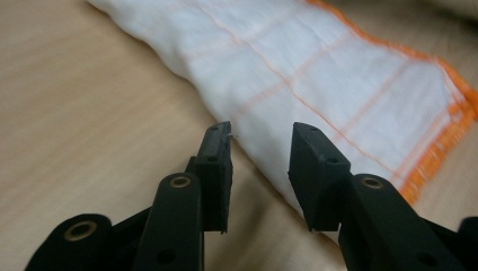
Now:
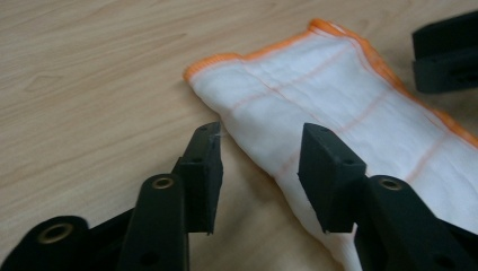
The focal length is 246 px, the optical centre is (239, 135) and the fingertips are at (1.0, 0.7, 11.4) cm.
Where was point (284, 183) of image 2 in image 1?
[155, 44]
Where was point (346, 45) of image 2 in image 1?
out of view
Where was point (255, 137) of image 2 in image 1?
[130, 18]
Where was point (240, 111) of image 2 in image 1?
[120, 4]
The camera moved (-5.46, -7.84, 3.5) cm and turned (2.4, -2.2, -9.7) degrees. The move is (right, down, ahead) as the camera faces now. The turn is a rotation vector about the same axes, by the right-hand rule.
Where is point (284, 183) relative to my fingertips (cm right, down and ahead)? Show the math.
In image 1: (155, 44)
Lens distortion: small
Without the rotation = (155, 44) rotated by (-2.4, 2.2, 9.7) degrees = (182, 45)
Disparity in y = 45 − 183 = -138 px
Pixels from centre = 45 − 135 = -90 px
Depth = (focal length × move down − pixels from centre × move ahead) / disparity = (246 × (-7.84) − (-90) × 3.5) / (-138) = (-1928.64 − (-315)) / (-138) = -1613.64 / (-138) = 11.7 cm
Right of the camera = (x − centre x) × depth / focal length = (284 − 239) × 11.7 / 246 = 2.1 cm
Down from the camera = (y − centre y) × depth / focal length = (183 − 135) × 11.7 / 246 = 2.3 cm
From the fingertips = (right, down, depth) − fingertips = (2.1, 2.3, 11.7) − (1.0, 0.7, 11.4) = (1.1, 1.6, 0.3) cm
Between the fingers? maybe
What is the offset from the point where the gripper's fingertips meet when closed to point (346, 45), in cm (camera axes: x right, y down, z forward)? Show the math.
In image 1: out of view, so can't triangulate
Depth ≈ 20.0 cm
Right of the camera = (x − centre x) × depth / focal length = (346 − 239) × 20.0 / 246 = 8.7 cm
Down from the camera = (y − centre y) × depth / focal length = (45 − 135) × 20.0 / 246 = -7.3 cm
From the fingertips = (right, down, depth) − fingertips = (8.7, -7.3, 20.0) − (1.0, 0.7, 11.4) = (7.7, -8.0, 8.6) cm
Between the fingers? no
